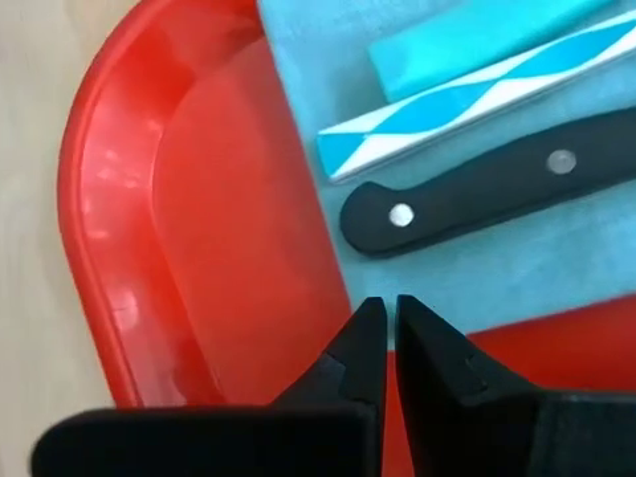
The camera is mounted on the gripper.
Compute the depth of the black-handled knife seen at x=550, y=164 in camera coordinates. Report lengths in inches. 3.8
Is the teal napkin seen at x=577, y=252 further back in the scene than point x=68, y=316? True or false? false
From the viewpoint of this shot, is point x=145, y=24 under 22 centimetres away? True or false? true
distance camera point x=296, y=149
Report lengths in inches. 5.4
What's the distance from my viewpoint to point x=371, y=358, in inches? 2.8
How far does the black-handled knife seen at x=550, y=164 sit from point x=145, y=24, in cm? 12.5
